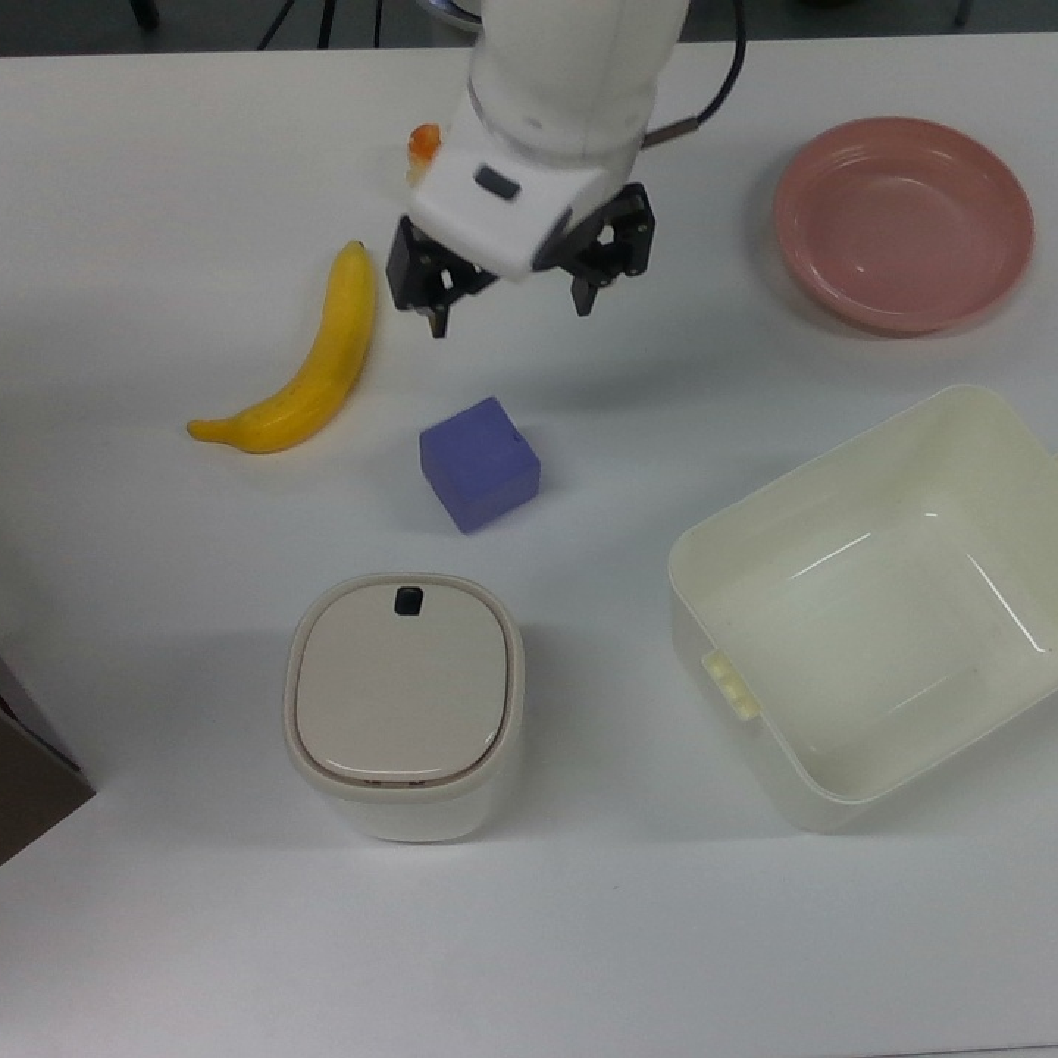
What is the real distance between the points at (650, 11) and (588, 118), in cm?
6.6
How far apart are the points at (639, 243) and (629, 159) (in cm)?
12.3
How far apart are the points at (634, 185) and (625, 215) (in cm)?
1.8
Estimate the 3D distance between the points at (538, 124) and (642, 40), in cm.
6.7
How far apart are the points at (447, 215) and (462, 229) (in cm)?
0.9
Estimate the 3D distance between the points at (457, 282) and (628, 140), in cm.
16.5
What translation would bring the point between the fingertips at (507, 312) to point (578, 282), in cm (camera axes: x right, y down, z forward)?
4.4, -1.8, -0.2
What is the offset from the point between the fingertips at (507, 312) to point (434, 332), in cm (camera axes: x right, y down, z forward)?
-4.2, 1.6, -2.3
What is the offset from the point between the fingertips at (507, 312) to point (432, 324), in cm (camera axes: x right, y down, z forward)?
-4.3, 1.1, -2.6
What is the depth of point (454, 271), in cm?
73.6
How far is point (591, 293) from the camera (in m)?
0.79
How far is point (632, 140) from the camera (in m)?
0.61
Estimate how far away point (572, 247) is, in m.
0.69
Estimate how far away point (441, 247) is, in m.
0.71
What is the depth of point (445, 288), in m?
0.74
